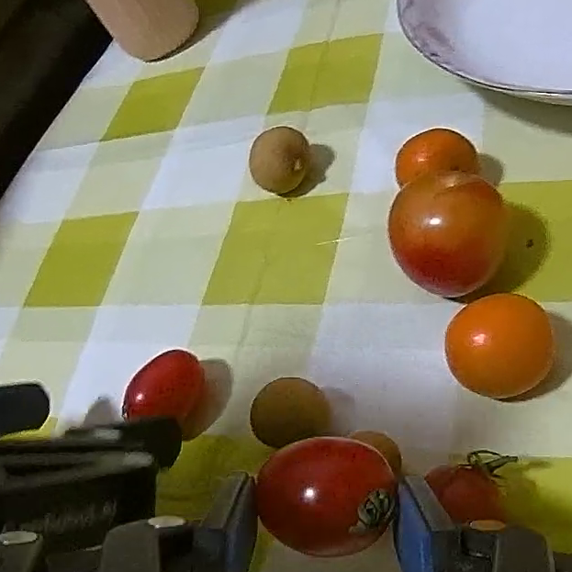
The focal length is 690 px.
Q: Measured from the tan round fruit near x=292, y=409, is the large tomato near x=450, y=219 up or down in the camera frame?
A: down
B: up
A: B
Q: Which way must the large tomato near x=450, y=219 move to reach the tan round fruit near x=292, y=409, left or right?
A: right
B: left
A: B
Q: Is the large tomato near x=450, y=219 less than 1.7 cm wide from edge to edge?
A: Yes
B: No
A: B
